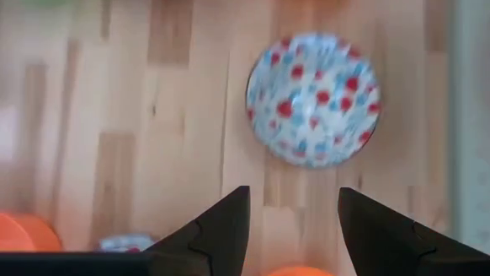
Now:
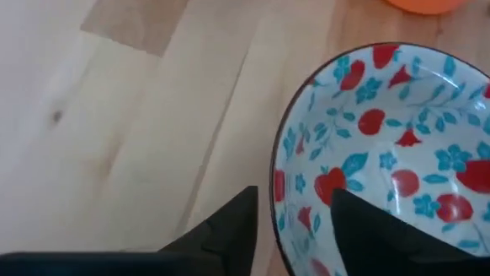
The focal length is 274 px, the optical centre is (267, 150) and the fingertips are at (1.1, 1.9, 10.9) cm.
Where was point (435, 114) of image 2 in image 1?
[326, 60]
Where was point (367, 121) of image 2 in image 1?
[295, 71]
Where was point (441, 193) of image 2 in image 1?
[339, 97]
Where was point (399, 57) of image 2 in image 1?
[294, 42]
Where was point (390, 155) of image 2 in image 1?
[312, 85]
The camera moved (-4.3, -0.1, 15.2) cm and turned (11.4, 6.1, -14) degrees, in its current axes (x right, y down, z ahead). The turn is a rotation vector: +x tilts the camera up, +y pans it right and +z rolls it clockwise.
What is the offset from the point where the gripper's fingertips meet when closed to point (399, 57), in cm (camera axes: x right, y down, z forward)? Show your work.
In image 1: (294, 42)
Lens distortion: small
Corrected for the turn = (294, 42) rotated by (-11.4, -6.1, 14) degrees = (282, 107)
Parallax in x = 282 − 399 = -117 px
Pixels from centre = 282 − 267 = 15 px
Depth = (focal length × move right − pixels from centre × move ahead) / parallax = (274 × (-4.3) − 15 × 15.2) / (-117) = (-1178.2 − 228) / (-117) = -1406.2 / (-117) = 12.0 cm
Right of the camera = (x − centre x) × depth / focal length = (399 − 267) × 12.0 / 274 = 5.8 cm
Down from the camera = (y − centre y) × depth / focal length = (57 − 150) × 12.0 / 274 = -4.1 cm
From the fingertips = (right, down, depth) − fingertips = (5.8, -4.1, 12.0) − (1.1, 1.9, 10.9) = (4.7, -6.0, 1.1) cm
If I closed now, would that point be between the fingertips? no
